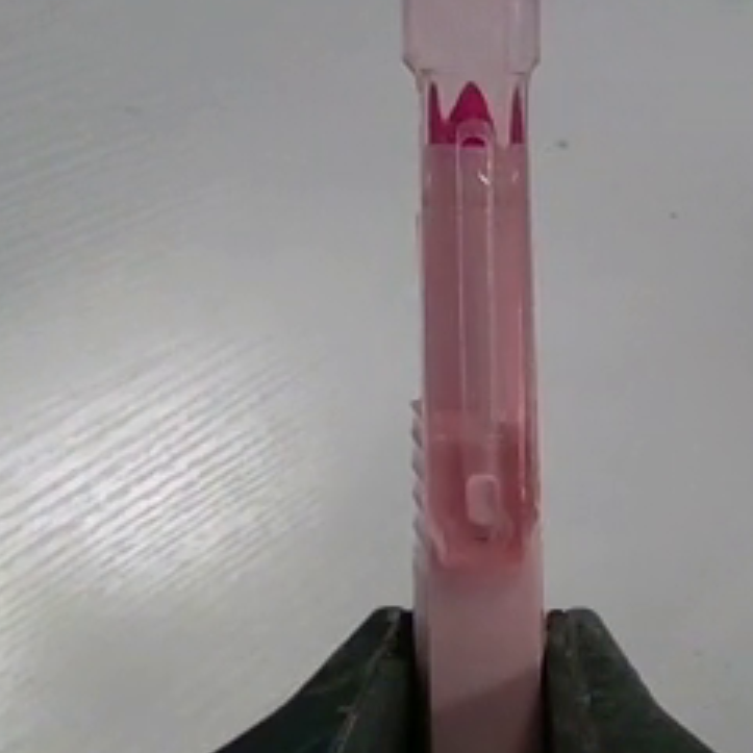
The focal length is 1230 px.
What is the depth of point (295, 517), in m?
0.306
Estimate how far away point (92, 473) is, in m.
0.289
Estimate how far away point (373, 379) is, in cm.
33.4
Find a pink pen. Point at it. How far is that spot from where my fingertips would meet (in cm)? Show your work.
Where the fingertips would meet: at (485, 632), depth ≈ 14.9 cm
Pink pen: at (467, 20), depth ≈ 11.6 cm
Forward = object depth − fingertip depth = 11.6 − 14.9 = -3.3 cm
Right of the fingertips ≈ -0.1 cm
Down from the fingertips ≈ -6.2 cm
Total distance = √(forward² + right² + down²) = √((-3.3)² + (-0.1)² + (-6.2)²) = 7.0 cm
